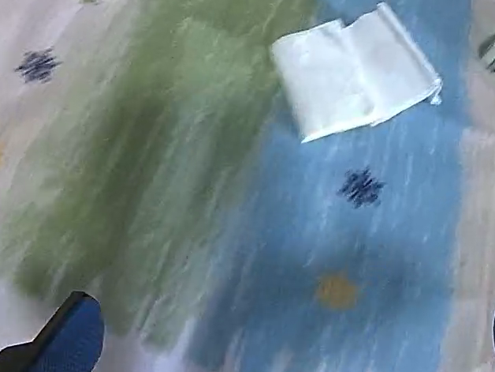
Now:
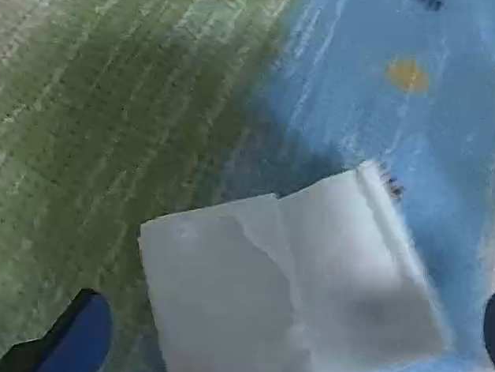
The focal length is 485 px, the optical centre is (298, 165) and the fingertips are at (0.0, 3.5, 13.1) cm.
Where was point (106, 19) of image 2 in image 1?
out of view
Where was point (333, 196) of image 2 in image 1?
[371, 22]
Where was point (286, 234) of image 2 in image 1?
[350, 40]
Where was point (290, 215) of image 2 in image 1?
[350, 32]
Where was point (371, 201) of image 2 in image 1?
[392, 27]
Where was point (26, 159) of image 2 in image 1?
[202, 20]
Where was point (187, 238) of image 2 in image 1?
[299, 43]
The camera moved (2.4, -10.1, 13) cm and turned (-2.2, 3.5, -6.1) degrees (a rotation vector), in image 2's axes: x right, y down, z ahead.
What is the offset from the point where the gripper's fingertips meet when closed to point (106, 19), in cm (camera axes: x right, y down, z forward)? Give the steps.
In image 1: out of view, so can't triangulate
Estimated depth ≈ 16.8 cm
Right of the camera ≈ -7.3 cm
Down from the camera ≈ -5.5 cm
Offset = (right, down, depth) - fingertips = (-7.3, -5.5, 16.8) - (0.0, 3.5, 13.1) = (-7.3, -9.0, 3.7) cm
Would closing now pinch that exact spot? no
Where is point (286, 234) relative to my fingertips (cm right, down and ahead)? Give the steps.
In image 1: (350, 40)
Lens distortion: small
With the camera's turn undone = (350, 40) rotated by (2.2, -3.5, 6.1) degrees = (335, 25)
Disparity in y = 25 - 234 = -209 px
Pixels from centre = 25 - 165 = -140 px
Depth = (focal length · move down - pixels from centre · move ahead) / disparity = (485 · (-10.1) - (-140) · 13) / (-209) = (-4898.5 - (-1820)) / (-209) = -3078.5 / (-209) = 14.7 cm
Right of the camera = (x - centre x) · depth / focal length = (286 - 298) · 14.7 / 485 = -0.4 cm
Down from the camera = (y - centre y) · depth / focal length = (234 - 165) · 14.7 / 485 = 2.1 cm
Offset = (right, down, depth) - fingertips = (-0.4, 2.1, 14.7) - (0.0, 3.5, 13.1) = (-0.4, -1.4, 1.6) cm
Would closing now pinch that exact spot? no
